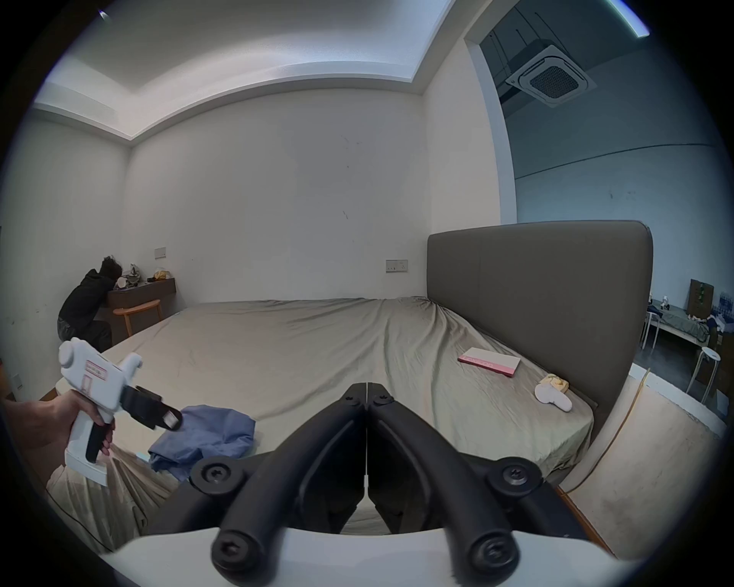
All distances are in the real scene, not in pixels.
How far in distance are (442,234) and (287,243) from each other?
1121 millimetres

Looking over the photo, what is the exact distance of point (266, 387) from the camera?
57.1cm

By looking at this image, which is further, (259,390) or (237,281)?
(237,281)

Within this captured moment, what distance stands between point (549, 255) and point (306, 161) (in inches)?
65.32

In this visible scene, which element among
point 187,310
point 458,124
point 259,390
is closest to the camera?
point 259,390

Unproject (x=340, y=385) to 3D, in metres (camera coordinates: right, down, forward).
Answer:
(-0.080, 0.271, 0.599)

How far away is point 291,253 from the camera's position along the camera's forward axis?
5.155 ft

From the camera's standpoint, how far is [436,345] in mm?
852

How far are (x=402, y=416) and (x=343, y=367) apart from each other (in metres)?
0.67

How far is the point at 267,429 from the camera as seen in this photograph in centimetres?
40.6

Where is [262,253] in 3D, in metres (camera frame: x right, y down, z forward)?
(-0.817, -0.309, 1.542)

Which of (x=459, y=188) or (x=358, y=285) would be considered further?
(x=358, y=285)

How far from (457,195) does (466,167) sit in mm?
204

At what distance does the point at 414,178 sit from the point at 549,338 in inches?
58.68

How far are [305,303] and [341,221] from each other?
669 mm

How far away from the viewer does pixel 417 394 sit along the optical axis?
553 mm

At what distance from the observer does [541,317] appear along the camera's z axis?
0.59 meters

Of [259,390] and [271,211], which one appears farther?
[271,211]

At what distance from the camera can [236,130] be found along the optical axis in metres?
1.29

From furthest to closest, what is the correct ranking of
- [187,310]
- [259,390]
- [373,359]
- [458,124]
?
[187,310], [458,124], [373,359], [259,390]

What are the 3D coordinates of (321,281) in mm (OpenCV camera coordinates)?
(-353, -98, 1637)

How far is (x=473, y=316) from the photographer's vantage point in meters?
1.03

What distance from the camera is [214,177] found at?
1.35 m
